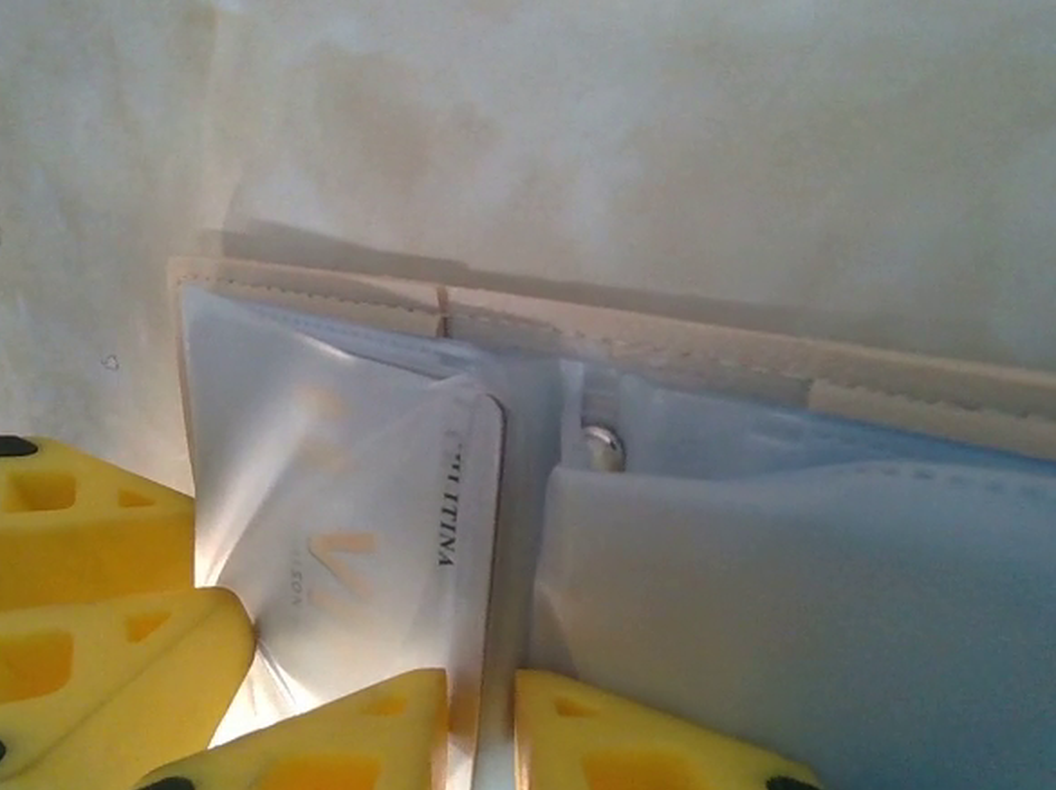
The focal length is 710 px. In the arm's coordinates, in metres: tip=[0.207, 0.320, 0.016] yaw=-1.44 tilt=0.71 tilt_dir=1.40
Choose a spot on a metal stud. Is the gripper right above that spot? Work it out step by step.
Metal stud: pixel (603, 450)
Going straight down, the gripper lands at: (483, 705)
Gap right in the image ≈ 0.014 m
Gap up in the image ≈ 0.037 m
Image right, in the arm's axes = (cos(yaw), sin(yaw)) = (cos(-1.44), sin(-1.44)) = (0.130, -0.991)
Image up, in the arm's axes = (-sin(yaw), cos(yaw)) = (0.991, 0.130)
Move = gap right * image right + gap up * image up = 0.014 * (0.130, -0.991) + 0.037 * (0.991, 0.130) = (0.038, -0.009) m
Target = tip + move = (0.207, 0.320) + (0.038, -0.009) = (0.245, 0.311) m
Distance to move = sqrt(0.038^2 + (-0.009)^2) = 0.039 m
Lined up (within 0.02 m)? 0.039 >= 0.02, so no
